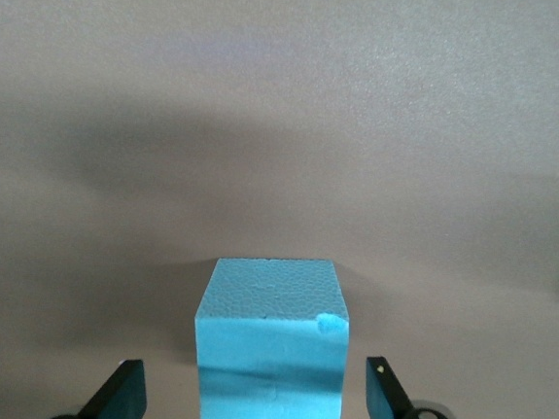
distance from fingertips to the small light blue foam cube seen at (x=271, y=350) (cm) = 2.5
